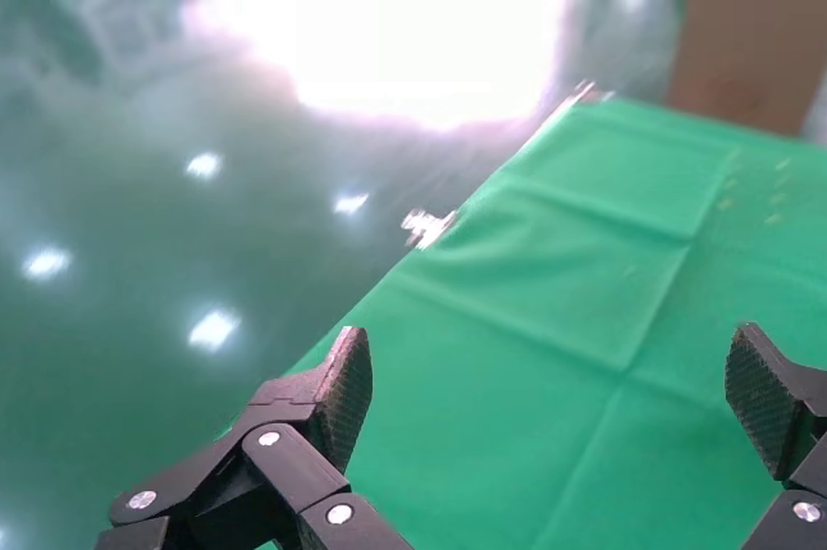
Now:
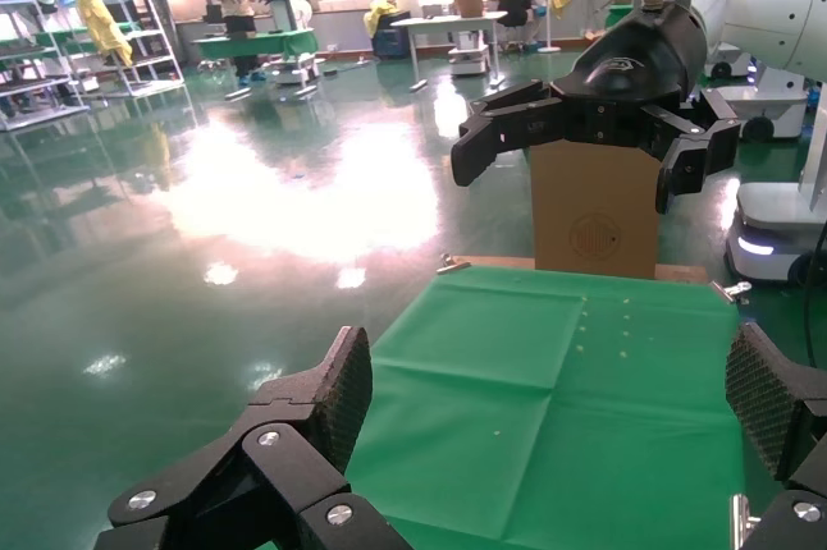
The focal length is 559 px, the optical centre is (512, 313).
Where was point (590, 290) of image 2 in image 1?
[742, 146]
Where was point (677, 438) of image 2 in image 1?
[823, 313]
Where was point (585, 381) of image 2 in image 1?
[727, 239]
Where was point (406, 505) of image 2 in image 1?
[532, 323]
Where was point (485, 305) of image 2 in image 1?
[625, 141]
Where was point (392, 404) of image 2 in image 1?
[521, 225]
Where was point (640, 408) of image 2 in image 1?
[785, 276]
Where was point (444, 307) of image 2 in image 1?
[581, 137]
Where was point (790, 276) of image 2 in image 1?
out of view
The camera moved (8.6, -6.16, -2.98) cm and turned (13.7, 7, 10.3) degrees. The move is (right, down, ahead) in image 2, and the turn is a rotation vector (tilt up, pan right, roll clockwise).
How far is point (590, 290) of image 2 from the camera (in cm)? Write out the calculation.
Match in image 1: (742, 146)
Lens distortion: small
With the camera's turn undone = (742, 146) rotated by (-13.7, -7, -10.3) degrees = (638, 258)
Shift in x = 638 - 590 = 48 px
Pixels from centre = 638 - 512 = 126 px
Depth = (focal length × move right - pixels from centre × move ahead) / shift = (559 × 8.6 - 126 × (-2.98)) / 48 = (4807.4 - (-375.48)) / 48 = 5182.88 / 48 = 108.0 cm
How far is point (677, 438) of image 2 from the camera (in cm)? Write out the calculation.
Match in image 1: (823, 313)
Lens distortion: small
With the camera's turn undone = (823, 313) rotated by (-13.7, -7, -10.3) degrees = (750, 396)
Shift in x = 750 - 677 = 73 px
Pixels from centre = 750 - 512 = 238 px
Depth = (focal length × move right - pixels from centre × move ahead) / shift = (559 × 8.6 - 238 × (-2.98)) / 73 = (4807.4 - (-709.24)) / 73 = 5516.64 / 73 = 75.6 cm
